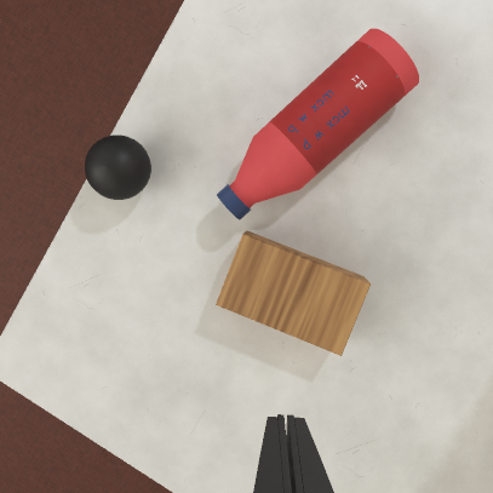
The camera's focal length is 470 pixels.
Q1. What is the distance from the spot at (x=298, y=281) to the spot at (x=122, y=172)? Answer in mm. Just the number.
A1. 171

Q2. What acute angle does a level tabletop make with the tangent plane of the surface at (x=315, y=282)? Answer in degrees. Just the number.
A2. 0

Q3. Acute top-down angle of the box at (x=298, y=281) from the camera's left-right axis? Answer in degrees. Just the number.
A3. 21

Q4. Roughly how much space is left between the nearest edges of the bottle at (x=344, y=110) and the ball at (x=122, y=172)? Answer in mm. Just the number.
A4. 62

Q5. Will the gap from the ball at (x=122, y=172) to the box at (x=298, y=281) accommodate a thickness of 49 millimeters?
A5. Yes.

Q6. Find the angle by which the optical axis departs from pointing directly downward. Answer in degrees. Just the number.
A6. 8

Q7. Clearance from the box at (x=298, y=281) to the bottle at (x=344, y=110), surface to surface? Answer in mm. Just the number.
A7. 11

